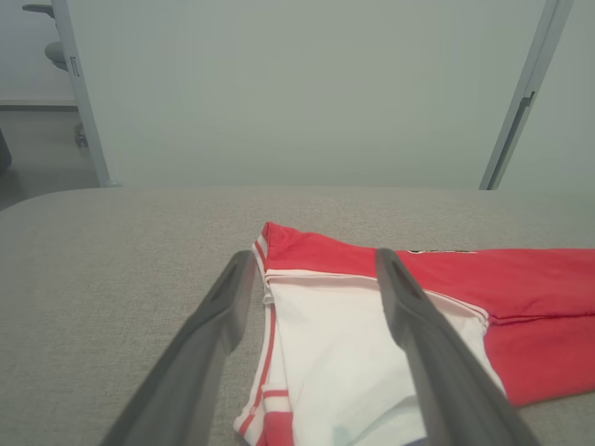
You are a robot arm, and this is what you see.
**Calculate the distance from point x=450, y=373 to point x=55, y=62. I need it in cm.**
246.8 cm

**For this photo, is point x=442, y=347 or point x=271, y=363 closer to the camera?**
Point x=442, y=347

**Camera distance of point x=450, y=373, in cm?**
5.8 cm

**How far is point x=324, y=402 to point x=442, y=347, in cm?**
11.8 cm

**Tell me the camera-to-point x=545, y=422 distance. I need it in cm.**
16.4 cm

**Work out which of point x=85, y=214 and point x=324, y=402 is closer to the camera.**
Point x=324, y=402

